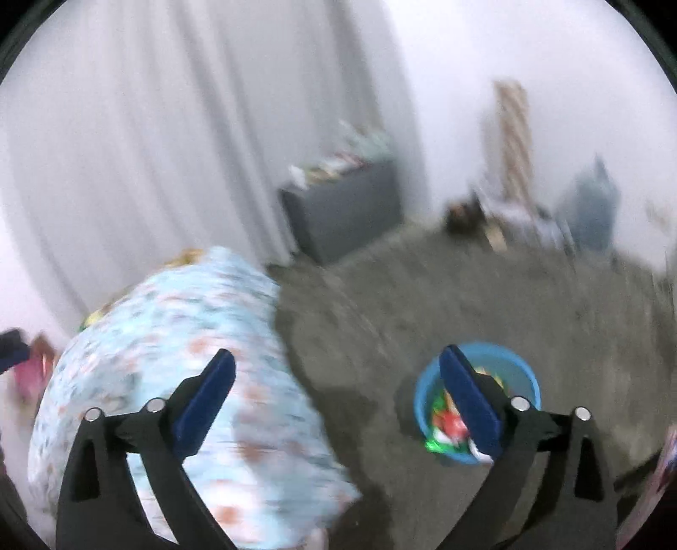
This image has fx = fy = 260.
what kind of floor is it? bare grey floor, looks like concrete
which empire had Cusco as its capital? the Inca Empire
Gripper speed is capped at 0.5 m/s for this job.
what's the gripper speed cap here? The gripper speed is capped at 0.5 m/s.
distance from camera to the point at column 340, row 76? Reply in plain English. Its depth is about 116.7 cm.
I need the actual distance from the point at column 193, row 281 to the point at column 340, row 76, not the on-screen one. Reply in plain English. My estimate is 140.5 cm.
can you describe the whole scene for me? A two-fingered gripper is looking into a room with a flower-patterned cloth draped over something on the left and a blue round tub holding colourful items on the right. Behind them are a pale curtain, a grey cabinet with things on top, and some items against a white wall, including a bluish jug-like container.
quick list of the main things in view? floral cloth, blue tub, grey cabinet, curtain, bluish container, tan post
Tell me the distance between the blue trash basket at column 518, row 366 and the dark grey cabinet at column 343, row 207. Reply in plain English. About 100.9 cm apart.
